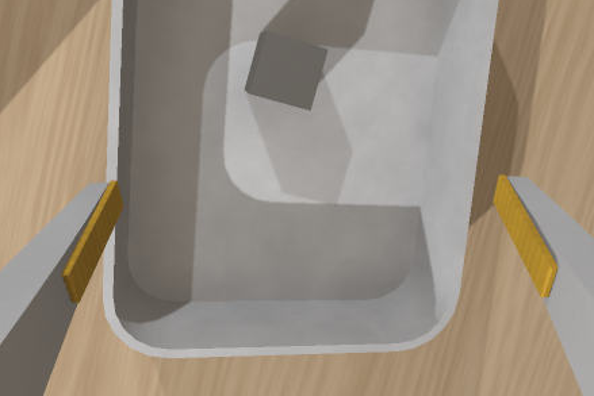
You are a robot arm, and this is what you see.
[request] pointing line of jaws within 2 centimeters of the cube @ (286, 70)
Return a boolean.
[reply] False
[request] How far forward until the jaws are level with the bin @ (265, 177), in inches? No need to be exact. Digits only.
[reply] 8
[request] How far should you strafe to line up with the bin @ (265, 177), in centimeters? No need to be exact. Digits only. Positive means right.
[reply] -3
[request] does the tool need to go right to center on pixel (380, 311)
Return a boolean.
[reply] True
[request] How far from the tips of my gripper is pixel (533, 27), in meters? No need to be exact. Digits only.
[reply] 0.33
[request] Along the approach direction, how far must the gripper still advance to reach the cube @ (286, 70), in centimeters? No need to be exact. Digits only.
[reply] 20
